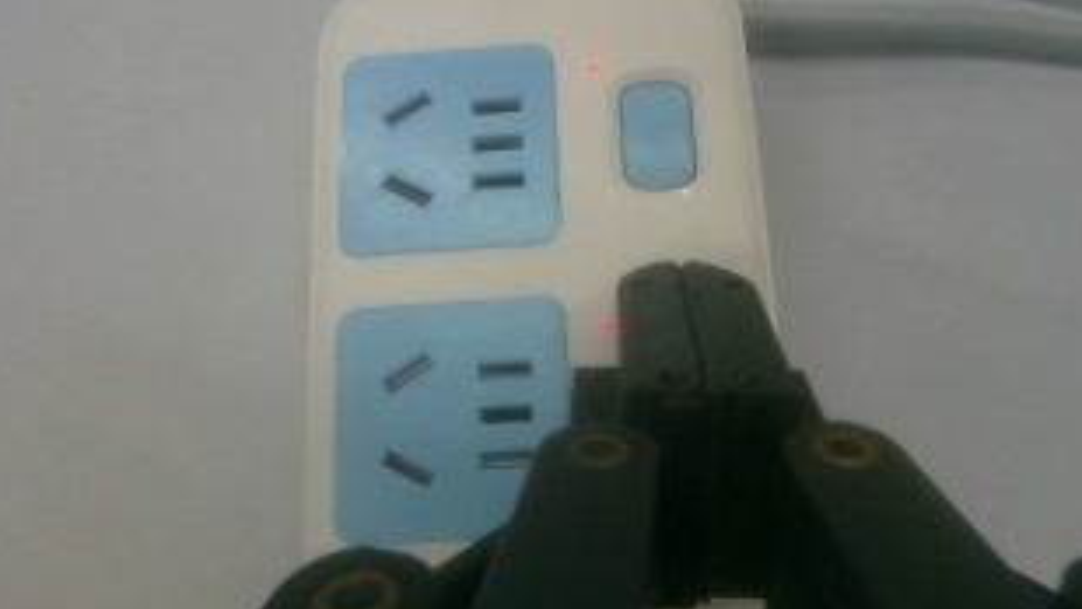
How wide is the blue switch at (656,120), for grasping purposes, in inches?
Measured across, the blue switch at (656,120) comes to 0.4 inches.
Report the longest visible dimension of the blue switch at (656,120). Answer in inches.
From one end to the other, the blue switch at (656,120) is roughly 0.7 inches.
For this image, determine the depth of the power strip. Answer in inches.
The camera is separated from the power strip by 4.7 inches.
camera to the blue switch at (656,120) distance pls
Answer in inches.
Looking through the camera, the blue switch at (656,120) is about 4.7 inches away.
